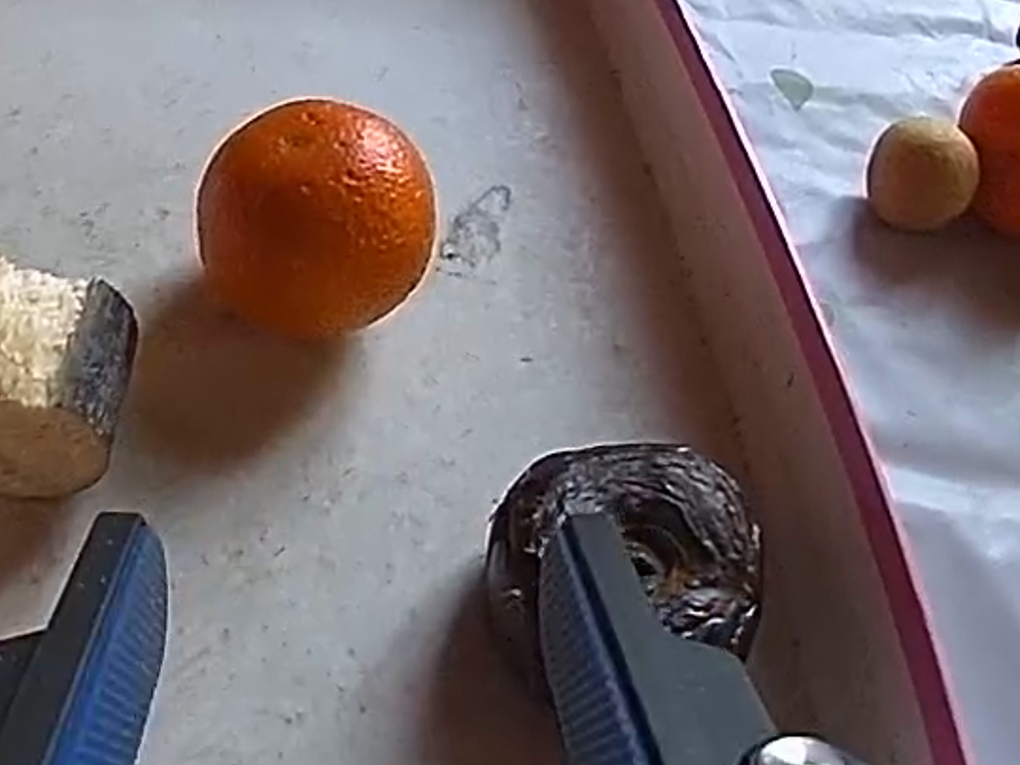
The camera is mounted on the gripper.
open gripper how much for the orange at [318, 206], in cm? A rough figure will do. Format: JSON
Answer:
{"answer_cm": 4}
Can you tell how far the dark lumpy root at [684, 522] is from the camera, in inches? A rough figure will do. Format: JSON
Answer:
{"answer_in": 6}
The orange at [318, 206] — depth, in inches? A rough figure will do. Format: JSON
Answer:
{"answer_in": 7}
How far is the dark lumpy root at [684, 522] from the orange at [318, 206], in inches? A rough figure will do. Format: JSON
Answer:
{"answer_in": 3}
